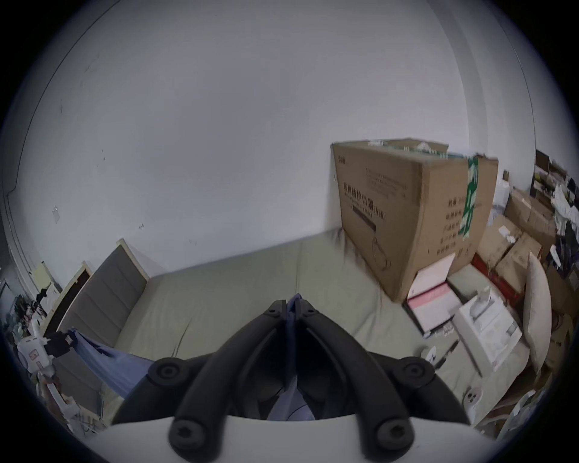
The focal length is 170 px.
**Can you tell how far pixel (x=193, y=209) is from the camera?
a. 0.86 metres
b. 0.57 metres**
a. 0.86 metres

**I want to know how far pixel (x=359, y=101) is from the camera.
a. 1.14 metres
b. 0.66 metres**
b. 0.66 metres

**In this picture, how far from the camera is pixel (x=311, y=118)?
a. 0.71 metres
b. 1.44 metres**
a. 0.71 metres

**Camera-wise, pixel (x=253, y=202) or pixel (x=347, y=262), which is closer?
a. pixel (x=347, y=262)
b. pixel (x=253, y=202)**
a. pixel (x=347, y=262)

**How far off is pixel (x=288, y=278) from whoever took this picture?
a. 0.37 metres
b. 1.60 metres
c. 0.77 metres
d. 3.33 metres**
c. 0.77 metres

